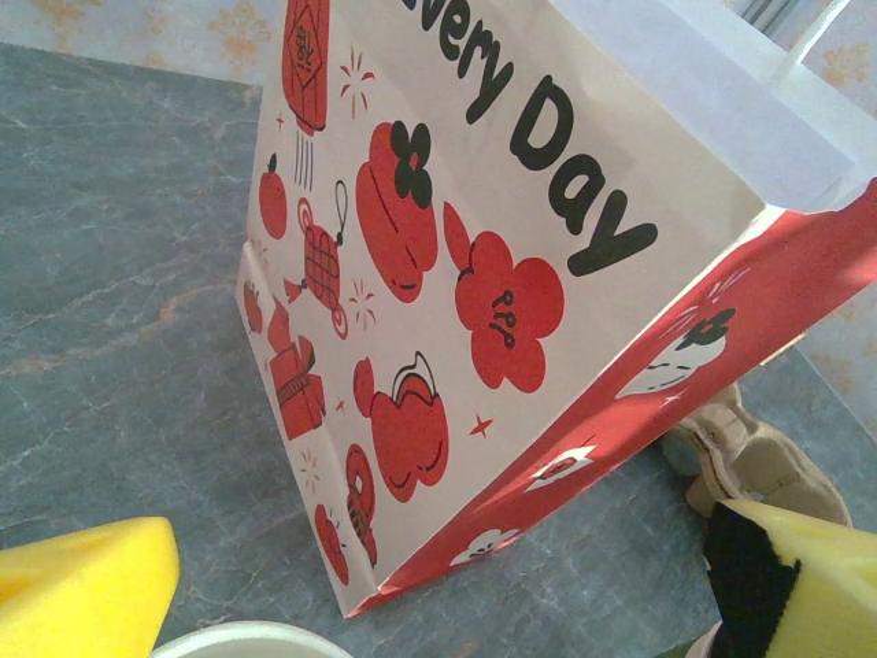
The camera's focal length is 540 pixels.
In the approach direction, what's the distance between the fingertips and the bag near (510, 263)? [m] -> Approximately 0.052 meters.
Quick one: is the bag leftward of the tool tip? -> No.
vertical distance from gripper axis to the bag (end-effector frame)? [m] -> Up 0.031 meters.
